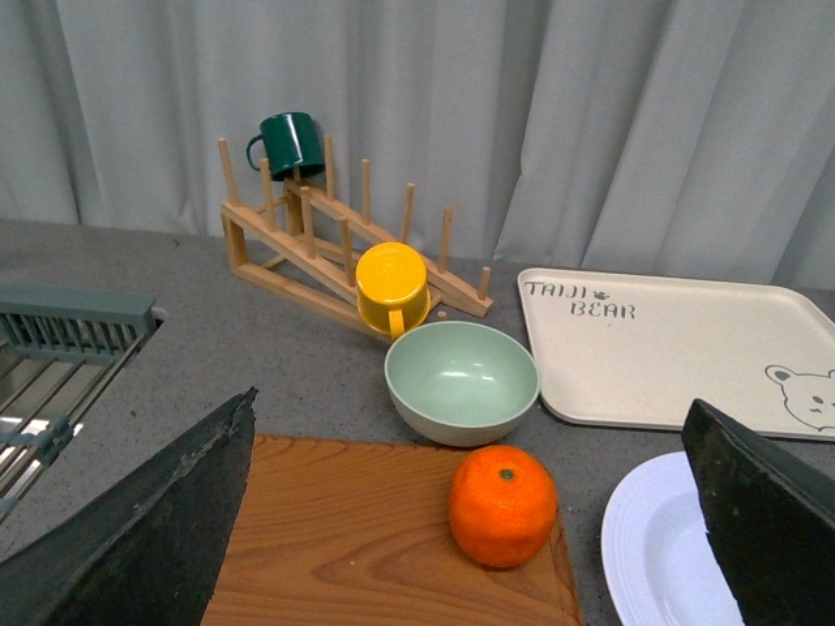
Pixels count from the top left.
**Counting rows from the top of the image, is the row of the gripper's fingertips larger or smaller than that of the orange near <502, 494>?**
Smaller

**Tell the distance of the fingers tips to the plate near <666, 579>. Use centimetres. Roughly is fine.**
35 cm

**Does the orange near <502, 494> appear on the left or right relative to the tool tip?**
Right

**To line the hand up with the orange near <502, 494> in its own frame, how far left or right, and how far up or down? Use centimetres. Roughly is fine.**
4 cm to the right and 20 cm down

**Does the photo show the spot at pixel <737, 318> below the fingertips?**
No

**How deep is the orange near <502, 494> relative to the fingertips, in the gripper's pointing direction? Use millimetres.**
153 mm

